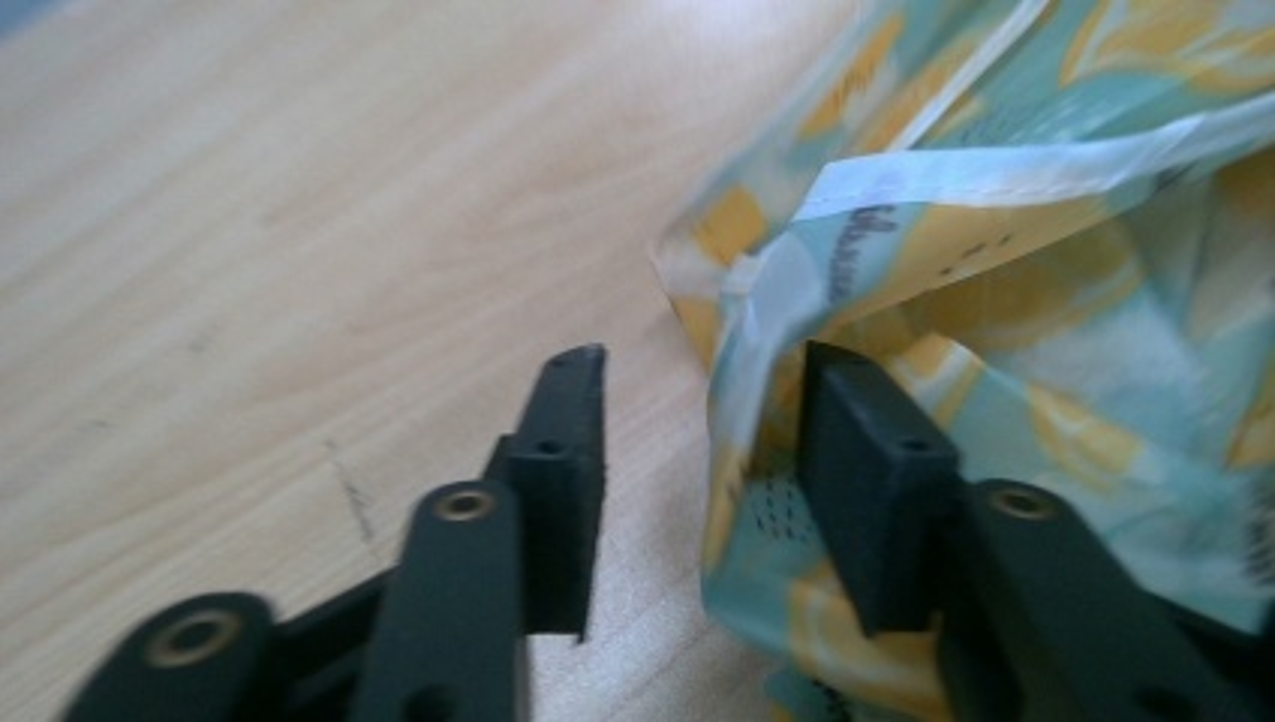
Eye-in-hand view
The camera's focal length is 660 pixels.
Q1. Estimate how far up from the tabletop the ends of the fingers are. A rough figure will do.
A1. 3 cm

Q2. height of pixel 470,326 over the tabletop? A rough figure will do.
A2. 0 cm

